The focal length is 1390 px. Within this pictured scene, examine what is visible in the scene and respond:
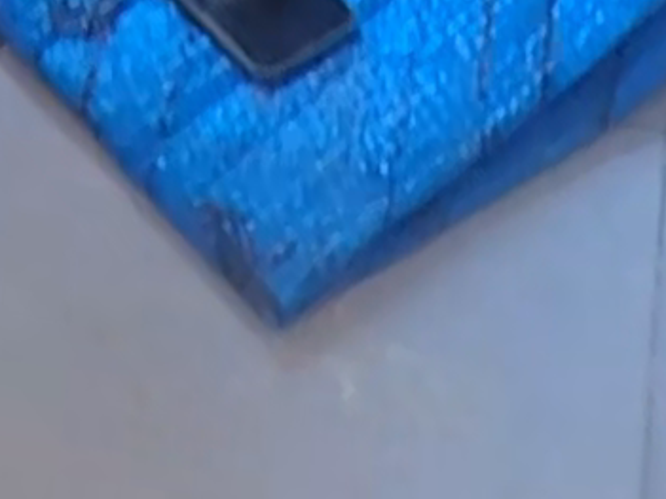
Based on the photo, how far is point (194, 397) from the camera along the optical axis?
709mm

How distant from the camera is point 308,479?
2.274 ft

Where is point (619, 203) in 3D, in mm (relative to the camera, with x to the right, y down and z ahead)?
(159, -26, 782)

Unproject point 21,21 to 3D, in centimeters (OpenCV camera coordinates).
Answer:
(-18.6, -13.6, 81.6)

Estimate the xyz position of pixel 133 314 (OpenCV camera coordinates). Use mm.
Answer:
(-104, 33, 728)

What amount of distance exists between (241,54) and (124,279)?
0.545 feet

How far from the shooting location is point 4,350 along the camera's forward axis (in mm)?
719

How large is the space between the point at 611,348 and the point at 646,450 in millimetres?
55

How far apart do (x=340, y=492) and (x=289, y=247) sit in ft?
0.427

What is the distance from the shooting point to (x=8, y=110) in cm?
79.7

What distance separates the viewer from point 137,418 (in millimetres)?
705

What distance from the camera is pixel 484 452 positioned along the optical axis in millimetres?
700

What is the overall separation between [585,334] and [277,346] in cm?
16.0

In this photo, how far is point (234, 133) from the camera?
783mm

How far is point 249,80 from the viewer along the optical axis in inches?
31.92

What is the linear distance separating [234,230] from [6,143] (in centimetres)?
14.8

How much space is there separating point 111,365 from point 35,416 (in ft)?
0.149

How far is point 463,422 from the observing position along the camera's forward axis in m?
0.708
